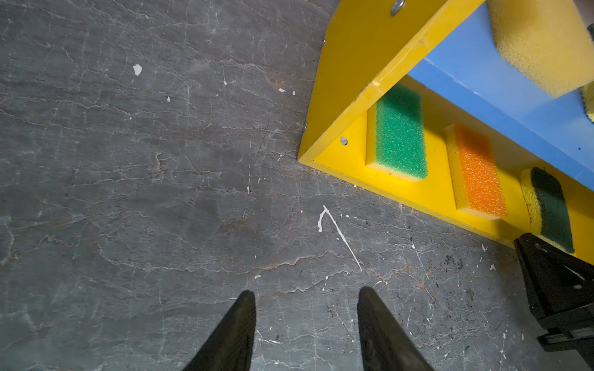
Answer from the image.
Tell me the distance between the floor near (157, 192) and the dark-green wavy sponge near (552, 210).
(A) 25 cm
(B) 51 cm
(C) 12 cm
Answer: (B)
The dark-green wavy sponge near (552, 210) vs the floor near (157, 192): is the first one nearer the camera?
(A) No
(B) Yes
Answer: (A)
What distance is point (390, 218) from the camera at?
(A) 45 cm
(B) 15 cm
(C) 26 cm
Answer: (C)
